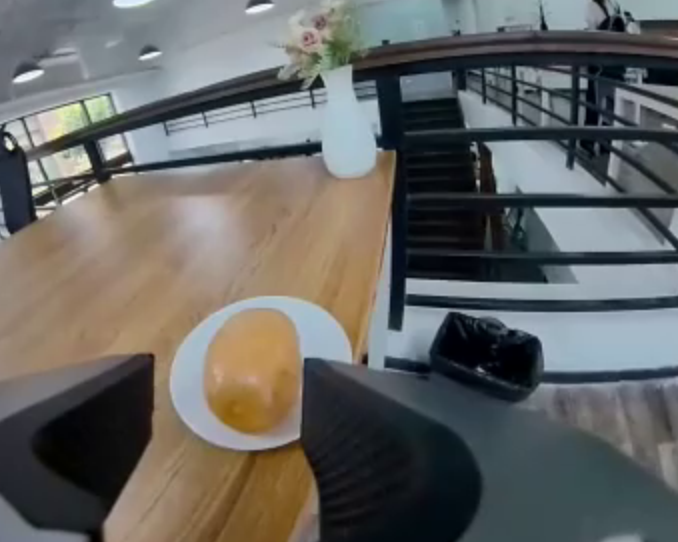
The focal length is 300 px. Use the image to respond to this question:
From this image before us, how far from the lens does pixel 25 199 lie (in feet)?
3.098

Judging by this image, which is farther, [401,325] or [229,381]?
[401,325]

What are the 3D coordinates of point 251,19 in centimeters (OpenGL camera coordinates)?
(-129.1, 463.7, -423.2)

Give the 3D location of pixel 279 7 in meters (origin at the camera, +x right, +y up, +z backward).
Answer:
(-0.713, 4.663, -4.106)

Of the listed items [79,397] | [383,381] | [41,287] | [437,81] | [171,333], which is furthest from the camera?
[437,81]

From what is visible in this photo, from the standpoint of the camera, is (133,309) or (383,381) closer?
(383,381)

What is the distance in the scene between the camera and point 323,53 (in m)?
0.410

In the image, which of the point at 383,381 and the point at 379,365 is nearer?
the point at 383,381

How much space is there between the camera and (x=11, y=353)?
0.243 meters

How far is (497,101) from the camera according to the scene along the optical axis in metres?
3.468

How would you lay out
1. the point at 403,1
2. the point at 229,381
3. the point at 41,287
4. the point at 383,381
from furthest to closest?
the point at 403,1, the point at 41,287, the point at 229,381, the point at 383,381

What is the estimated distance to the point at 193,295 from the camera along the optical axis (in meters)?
0.343

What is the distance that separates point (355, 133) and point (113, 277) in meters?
0.496

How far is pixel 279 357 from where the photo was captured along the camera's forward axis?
0.207 metres

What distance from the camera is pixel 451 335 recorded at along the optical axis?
923 mm

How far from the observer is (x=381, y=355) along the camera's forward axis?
3.522 ft

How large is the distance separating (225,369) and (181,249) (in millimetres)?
308

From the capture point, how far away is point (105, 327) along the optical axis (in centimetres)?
29.7

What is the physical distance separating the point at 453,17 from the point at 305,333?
605.3cm

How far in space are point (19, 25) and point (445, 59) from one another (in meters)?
5.548

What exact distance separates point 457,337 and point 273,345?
0.836 metres

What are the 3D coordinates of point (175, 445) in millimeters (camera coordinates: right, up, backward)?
(-115, -143, -202)

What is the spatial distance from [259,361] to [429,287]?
1039 mm
